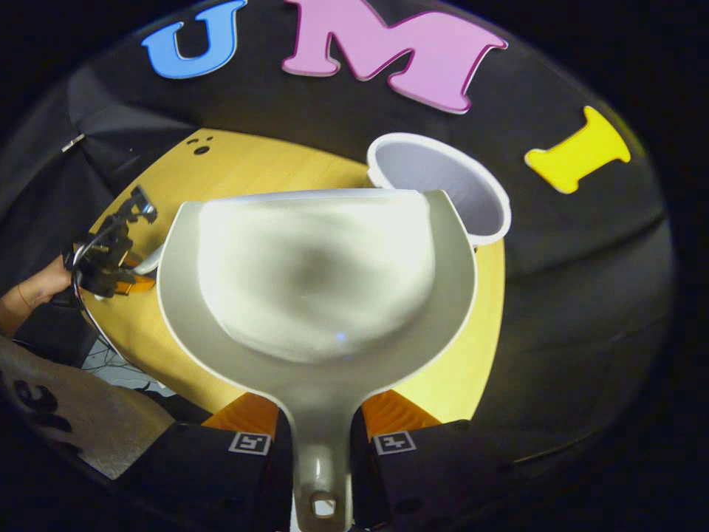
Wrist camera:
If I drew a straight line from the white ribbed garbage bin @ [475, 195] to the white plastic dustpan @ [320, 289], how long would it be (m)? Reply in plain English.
The estimated distance from the white plastic dustpan @ [320, 289] to the white ribbed garbage bin @ [475, 195] is 0.37 meters.

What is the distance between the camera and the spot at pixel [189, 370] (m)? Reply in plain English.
The distance from the camera to the spot at pixel [189, 370] comes out to 0.32 meters.

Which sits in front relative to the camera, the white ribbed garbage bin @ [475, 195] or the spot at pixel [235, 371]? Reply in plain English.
The nearer to the camera, of the white ribbed garbage bin @ [475, 195] and the spot at pixel [235, 371], is the spot at pixel [235, 371].

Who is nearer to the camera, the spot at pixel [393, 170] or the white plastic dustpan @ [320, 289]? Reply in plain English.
Of the spot at pixel [393, 170] and the white plastic dustpan @ [320, 289], the shallower in depth is the white plastic dustpan @ [320, 289].

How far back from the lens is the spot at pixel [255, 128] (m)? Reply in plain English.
The range from the camera to the spot at pixel [255, 128] is 0.57 meters.

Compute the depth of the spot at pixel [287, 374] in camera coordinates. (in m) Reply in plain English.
From where the picture was taken, the spot at pixel [287, 374] is about 0.12 meters away.

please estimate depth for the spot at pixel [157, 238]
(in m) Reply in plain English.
The spot at pixel [157, 238] appears at a camera distance of 0.41 meters.

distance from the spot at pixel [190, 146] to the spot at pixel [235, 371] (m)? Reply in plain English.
A string stretched from the spot at pixel [190, 146] to the spot at pixel [235, 371] would measure 0.86 meters.

